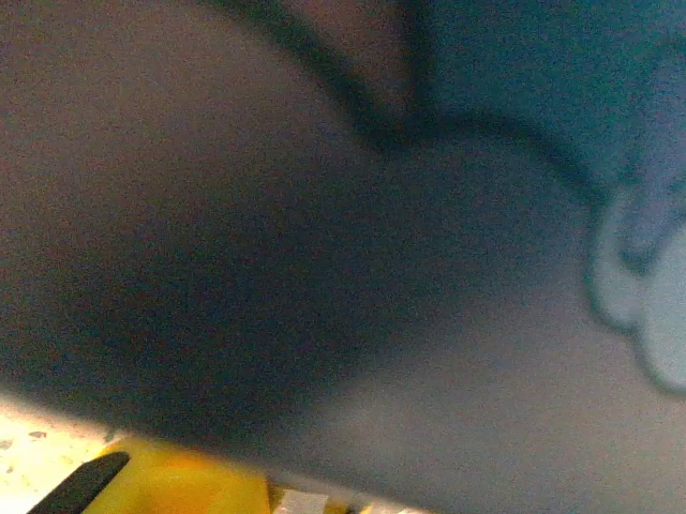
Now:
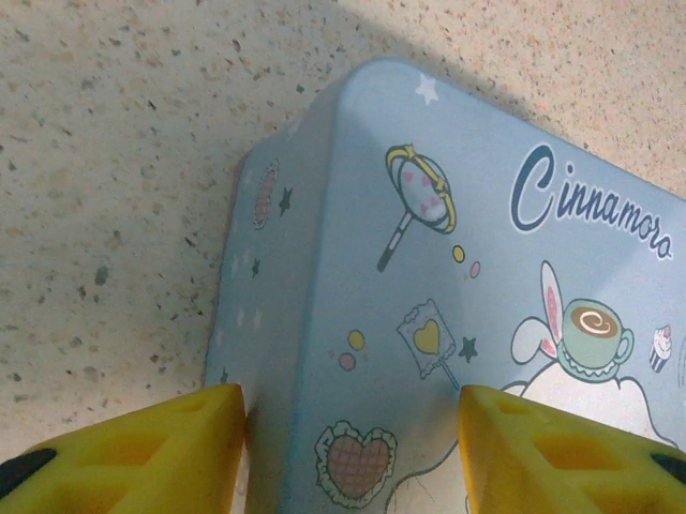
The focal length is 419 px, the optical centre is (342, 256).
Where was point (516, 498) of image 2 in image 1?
on the gripper
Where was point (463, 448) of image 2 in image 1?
moved
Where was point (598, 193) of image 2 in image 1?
out of view
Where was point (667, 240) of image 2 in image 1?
out of view
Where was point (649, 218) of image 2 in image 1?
out of view
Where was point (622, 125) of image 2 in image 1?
out of view
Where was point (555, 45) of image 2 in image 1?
out of view
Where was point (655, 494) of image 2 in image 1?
on the gripper
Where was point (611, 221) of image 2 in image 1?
out of view
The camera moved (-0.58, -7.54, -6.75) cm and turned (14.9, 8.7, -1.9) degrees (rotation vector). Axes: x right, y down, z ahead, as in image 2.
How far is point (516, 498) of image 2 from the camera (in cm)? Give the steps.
Same point in image 1: it moves with the camera, so can't triangulate
Depth by eye ~ 6.3 cm
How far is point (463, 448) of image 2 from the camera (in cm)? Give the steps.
Same point in image 1: it moved, so can't triangulate
Depth by eye ~ 8.9 cm
